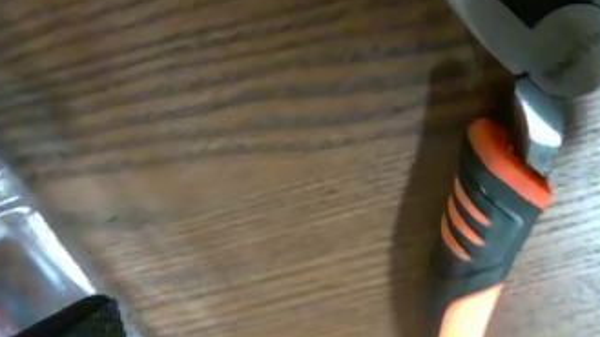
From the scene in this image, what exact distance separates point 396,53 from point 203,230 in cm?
5.8

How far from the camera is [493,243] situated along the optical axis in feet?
0.342

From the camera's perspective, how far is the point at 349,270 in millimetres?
134

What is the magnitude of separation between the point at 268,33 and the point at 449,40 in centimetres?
3.3

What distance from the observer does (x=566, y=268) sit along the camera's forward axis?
12.6 cm

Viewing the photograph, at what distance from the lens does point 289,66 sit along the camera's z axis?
11.1 centimetres

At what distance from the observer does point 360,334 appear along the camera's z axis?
5.65 inches

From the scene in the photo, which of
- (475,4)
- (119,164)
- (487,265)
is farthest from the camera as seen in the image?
(119,164)

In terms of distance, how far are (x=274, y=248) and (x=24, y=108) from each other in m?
0.057

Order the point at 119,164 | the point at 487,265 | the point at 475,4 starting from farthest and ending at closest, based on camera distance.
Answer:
the point at 119,164, the point at 487,265, the point at 475,4

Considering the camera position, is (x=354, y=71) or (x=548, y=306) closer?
(x=354, y=71)

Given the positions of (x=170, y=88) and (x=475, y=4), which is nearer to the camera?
(x=475, y=4)

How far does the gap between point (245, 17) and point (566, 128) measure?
0.212 ft

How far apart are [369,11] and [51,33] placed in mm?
58

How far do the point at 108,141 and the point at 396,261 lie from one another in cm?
6.4

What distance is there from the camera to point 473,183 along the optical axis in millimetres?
101

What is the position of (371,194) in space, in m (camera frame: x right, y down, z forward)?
(0.015, 0.005, 0.123)

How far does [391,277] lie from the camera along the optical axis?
13.3 cm

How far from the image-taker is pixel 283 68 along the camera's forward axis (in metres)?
0.111

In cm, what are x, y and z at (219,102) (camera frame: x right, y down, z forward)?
(-1.5, -1.3, 11.7)

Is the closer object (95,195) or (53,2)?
(53,2)

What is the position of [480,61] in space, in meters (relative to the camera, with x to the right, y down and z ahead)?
(0.033, -0.020, 0.105)

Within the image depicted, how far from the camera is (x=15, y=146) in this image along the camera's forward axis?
0.426ft
